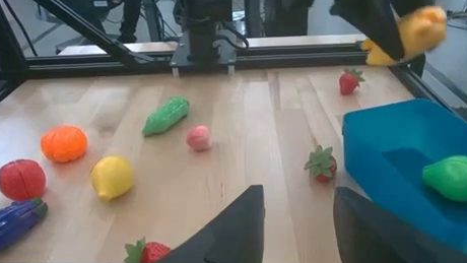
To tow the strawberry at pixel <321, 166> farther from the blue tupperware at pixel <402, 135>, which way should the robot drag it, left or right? left
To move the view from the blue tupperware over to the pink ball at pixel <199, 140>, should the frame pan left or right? left
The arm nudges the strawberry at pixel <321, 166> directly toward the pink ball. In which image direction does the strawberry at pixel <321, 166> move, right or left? left
